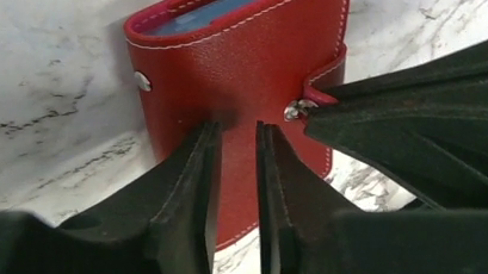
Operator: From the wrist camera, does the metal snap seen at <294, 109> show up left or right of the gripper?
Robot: right
